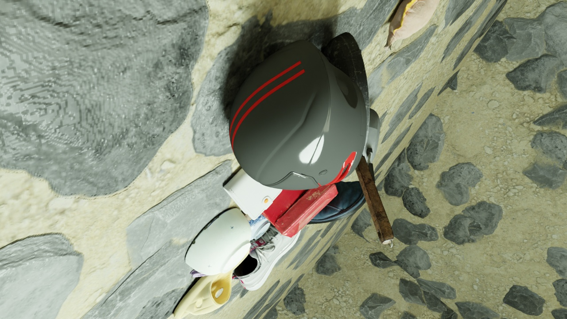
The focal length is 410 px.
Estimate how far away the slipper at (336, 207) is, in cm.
98.4
